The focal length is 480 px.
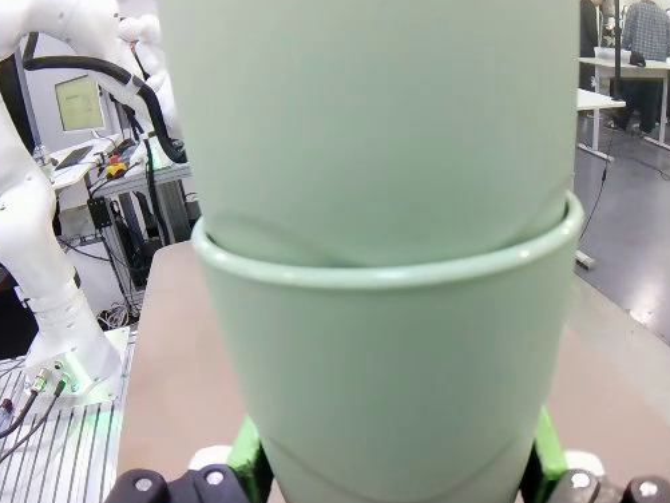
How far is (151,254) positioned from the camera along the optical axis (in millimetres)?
2599

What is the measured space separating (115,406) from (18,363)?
0.355 m

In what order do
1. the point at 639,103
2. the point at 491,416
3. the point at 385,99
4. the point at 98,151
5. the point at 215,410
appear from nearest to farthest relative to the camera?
the point at 385,99 → the point at 491,416 → the point at 215,410 → the point at 98,151 → the point at 639,103

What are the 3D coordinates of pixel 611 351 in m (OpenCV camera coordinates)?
(1.136, 0.412, 1.733)

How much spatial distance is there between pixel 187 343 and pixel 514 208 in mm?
687

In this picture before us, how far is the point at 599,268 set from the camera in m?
2.284

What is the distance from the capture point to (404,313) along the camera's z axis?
0.077 meters

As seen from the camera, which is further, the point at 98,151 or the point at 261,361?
the point at 98,151

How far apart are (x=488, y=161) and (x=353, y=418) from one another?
50 mm

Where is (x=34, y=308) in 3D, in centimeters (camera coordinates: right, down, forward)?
(-54.9, 10.0, 75.6)

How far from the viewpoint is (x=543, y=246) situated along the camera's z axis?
0.241 ft

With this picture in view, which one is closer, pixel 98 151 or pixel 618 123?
pixel 98 151

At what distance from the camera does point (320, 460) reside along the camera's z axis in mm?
92

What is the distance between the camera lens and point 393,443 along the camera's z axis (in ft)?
0.276

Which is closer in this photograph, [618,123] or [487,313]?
[487,313]

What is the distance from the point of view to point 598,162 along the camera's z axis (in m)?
3.633

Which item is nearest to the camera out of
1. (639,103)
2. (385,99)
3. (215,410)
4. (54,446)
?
(385,99)

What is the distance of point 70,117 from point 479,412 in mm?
3450

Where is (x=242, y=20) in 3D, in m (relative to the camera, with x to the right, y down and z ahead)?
(-0.013, -0.033, 0.063)

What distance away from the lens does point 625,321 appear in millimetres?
1876

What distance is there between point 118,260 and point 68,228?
0.365 metres

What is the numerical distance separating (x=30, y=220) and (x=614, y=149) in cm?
453.6

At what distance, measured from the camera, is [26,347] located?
1.948 meters
